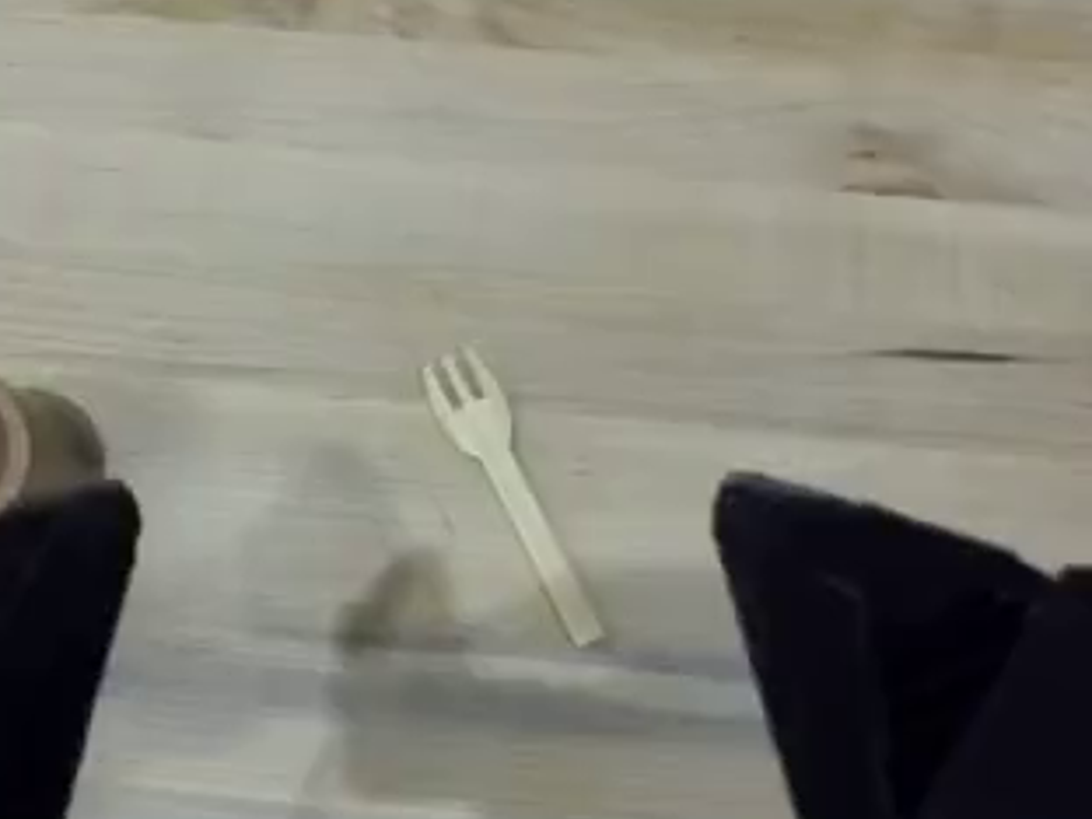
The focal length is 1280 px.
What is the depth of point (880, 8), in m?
0.48
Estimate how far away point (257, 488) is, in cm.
45.7
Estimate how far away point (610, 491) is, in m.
0.45
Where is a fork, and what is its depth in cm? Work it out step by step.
Location: (456, 379)
Endpoints: (442, 357), (593, 609)
Apparent size = sqrt((593 - 442)**2 + (609 - 357)**2) = 294 px
Actual size ~ 10.4 cm
Distance from the camera = focal length * actual size / apparent size = 1280 * 10.4 / 294 = 45.3 cm
